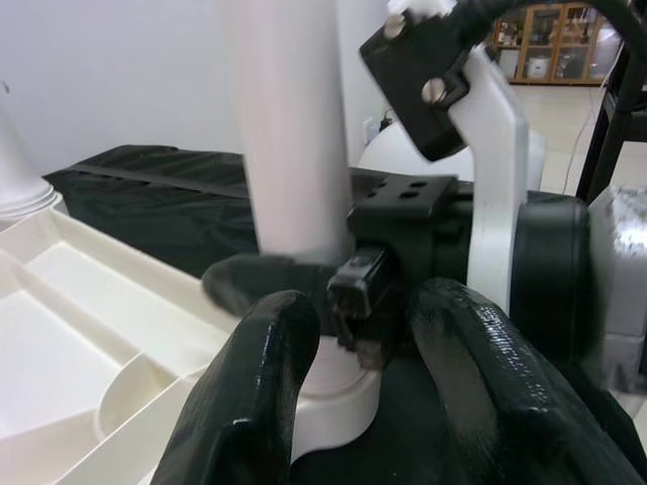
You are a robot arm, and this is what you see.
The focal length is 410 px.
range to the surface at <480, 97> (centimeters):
11
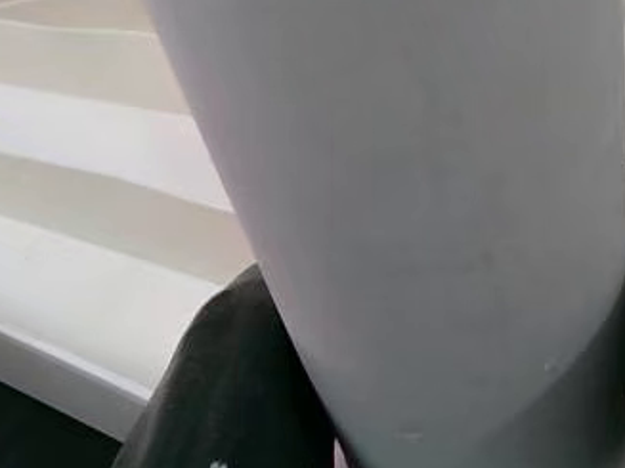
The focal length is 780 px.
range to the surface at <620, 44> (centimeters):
6
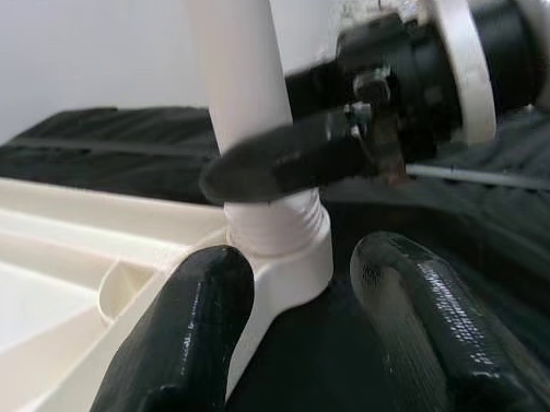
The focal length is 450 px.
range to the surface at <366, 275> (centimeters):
9
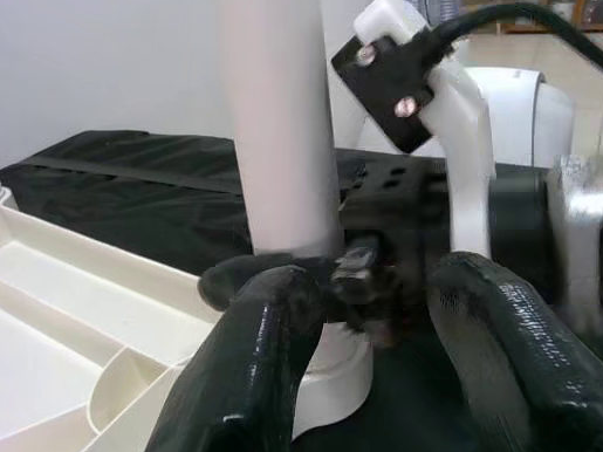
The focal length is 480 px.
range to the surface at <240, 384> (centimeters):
6
